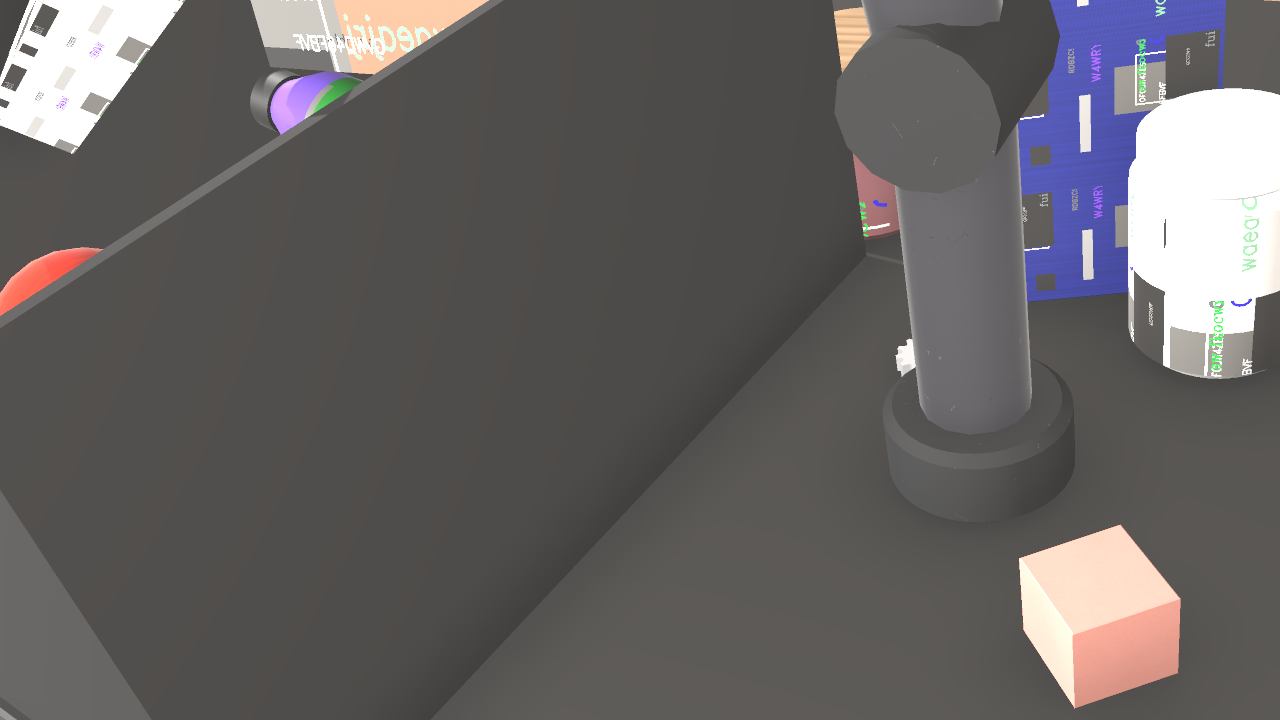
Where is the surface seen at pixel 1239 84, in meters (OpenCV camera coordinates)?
(0.324, -0.149, 0.731)

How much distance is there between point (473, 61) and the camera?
17.21 inches

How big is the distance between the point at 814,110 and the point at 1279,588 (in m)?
0.277

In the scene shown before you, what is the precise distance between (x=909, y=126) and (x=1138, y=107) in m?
0.178

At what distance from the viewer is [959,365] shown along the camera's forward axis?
485 mm

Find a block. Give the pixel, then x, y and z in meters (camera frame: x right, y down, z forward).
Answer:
[1100, 615], at (0.144, 0.080, 0.423)

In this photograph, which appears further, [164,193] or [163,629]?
[164,193]

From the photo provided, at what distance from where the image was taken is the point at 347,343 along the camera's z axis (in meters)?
0.422

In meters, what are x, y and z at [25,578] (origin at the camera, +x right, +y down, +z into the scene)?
(-0.176, 0.063, 0.387)

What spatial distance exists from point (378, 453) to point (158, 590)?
8.4 centimetres

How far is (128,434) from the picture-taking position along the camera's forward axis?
1.209ft

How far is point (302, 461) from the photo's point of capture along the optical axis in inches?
16.50

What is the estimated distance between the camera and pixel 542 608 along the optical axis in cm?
52.8

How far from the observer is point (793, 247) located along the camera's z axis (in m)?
0.619

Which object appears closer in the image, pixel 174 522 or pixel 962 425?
pixel 174 522

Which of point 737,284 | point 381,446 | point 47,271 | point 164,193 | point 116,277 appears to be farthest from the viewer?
point 164,193

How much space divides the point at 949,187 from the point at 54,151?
1.421 feet

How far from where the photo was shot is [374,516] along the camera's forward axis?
1.472ft
